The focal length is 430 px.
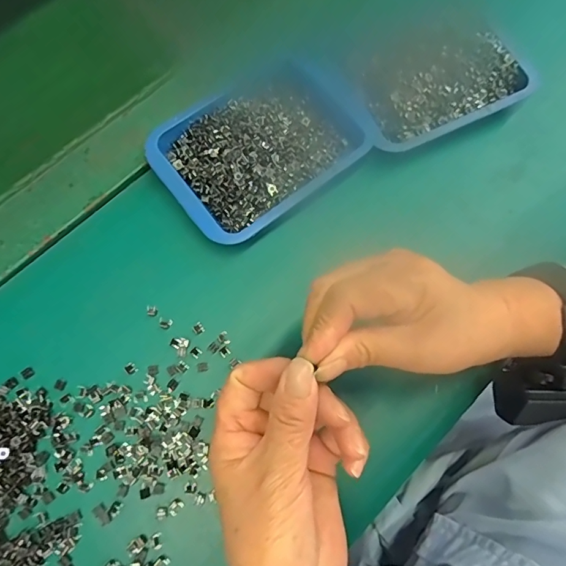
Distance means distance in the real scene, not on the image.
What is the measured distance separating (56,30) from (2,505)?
385 mm

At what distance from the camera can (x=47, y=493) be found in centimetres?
28.4

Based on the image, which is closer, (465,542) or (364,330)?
(364,330)

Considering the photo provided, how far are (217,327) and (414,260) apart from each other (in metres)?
0.159

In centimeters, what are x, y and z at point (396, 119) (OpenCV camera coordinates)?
(9.0, -13.0, 34.4)

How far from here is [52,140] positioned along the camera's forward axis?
40.6 centimetres

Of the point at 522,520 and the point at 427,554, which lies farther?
the point at 427,554

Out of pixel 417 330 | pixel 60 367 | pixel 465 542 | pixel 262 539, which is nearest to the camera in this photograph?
pixel 262 539

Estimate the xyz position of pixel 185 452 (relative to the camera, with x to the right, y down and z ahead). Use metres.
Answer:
(-0.066, 0.114, 0.291)

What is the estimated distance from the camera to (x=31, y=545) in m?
0.269

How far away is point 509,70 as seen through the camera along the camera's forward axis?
14.00 inches

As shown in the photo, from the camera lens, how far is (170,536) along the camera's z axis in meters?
0.279

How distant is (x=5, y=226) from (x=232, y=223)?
17.4 cm

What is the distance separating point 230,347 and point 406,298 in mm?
149

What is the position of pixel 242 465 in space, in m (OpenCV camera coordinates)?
(-0.019, 0.088, 0.208)

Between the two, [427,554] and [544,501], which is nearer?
[544,501]

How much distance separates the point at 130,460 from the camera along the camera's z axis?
288mm

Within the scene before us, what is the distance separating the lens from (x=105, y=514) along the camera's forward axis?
28.1 centimetres

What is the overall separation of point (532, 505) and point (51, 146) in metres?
0.465

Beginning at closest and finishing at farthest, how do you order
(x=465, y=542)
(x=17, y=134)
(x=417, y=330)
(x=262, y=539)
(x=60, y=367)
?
(x=262, y=539)
(x=417, y=330)
(x=465, y=542)
(x=60, y=367)
(x=17, y=134)

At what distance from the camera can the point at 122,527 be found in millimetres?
280

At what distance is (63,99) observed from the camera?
40.3cm

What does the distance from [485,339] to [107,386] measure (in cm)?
24.5
